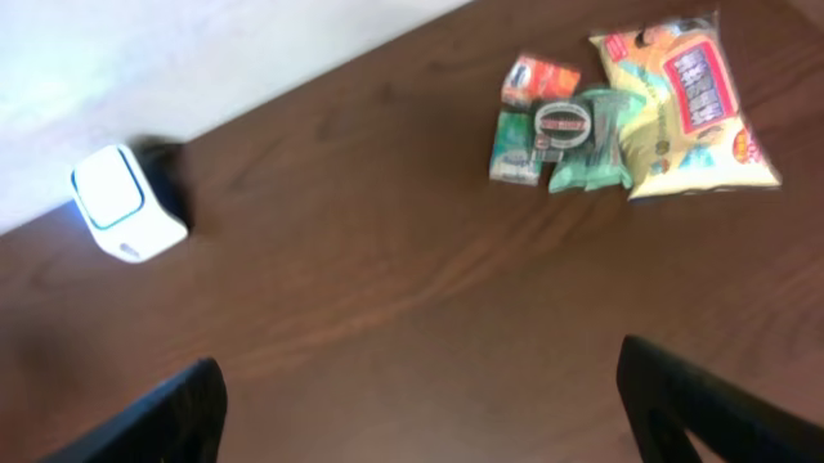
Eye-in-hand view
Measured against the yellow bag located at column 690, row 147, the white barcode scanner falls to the left in the image.
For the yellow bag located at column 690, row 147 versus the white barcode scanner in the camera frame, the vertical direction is up.
